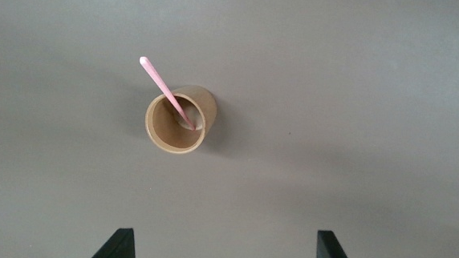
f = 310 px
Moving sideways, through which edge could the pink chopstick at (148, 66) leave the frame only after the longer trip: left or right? Right.
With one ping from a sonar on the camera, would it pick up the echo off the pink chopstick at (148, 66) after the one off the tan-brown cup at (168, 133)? No.
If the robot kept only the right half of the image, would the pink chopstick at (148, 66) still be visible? No.
